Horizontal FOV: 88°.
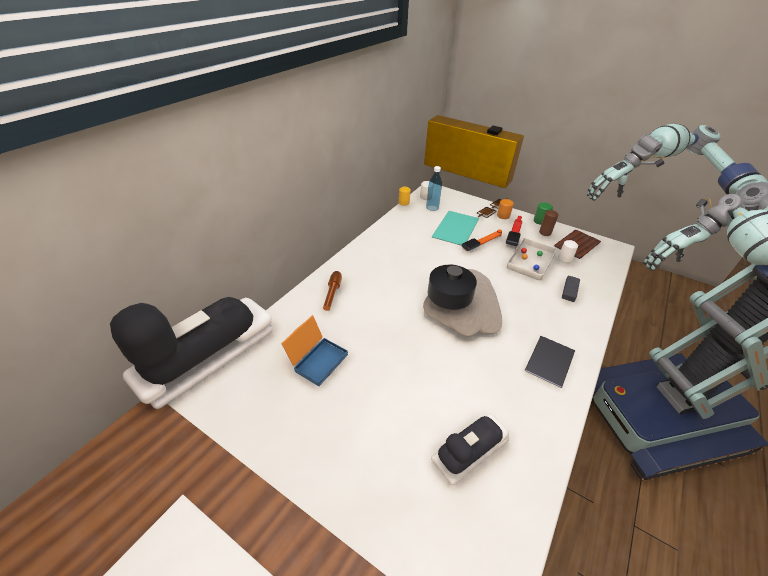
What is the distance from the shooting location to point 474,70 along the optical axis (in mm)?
2852

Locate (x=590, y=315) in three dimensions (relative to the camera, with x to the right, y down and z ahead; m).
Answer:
(0.775, 0.103, 1.482)

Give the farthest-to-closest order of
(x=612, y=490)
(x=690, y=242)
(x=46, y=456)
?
(x=612, y=490)
(x=46, y=456)
(x=690, y=242)

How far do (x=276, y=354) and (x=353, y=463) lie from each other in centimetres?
45.0

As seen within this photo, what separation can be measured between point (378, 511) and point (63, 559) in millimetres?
701

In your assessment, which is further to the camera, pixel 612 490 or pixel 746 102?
pixel 746 102

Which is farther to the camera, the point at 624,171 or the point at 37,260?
the point at 624,171

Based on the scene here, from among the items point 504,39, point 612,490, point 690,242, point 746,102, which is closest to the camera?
point 690,242

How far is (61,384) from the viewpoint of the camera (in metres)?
1.379

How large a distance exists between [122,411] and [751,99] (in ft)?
11.479

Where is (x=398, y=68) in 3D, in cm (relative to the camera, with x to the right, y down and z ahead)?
(8.8, -132.5, 238.5)

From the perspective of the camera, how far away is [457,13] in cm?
270.8

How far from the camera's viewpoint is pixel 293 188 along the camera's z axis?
2.003 m

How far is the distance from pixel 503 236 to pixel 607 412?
0.980m

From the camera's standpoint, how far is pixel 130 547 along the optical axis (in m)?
0.892

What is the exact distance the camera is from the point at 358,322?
1423 mm

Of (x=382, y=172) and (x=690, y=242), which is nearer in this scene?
(x=690, y=242)

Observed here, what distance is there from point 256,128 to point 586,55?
2102 mm

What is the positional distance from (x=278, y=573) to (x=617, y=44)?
118.46 inches

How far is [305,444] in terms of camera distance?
3.546 ft

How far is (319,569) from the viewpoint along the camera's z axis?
871 millimetres

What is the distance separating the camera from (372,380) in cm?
124.1

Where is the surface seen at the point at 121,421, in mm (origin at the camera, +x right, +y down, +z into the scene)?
(-741, 377, 1116)
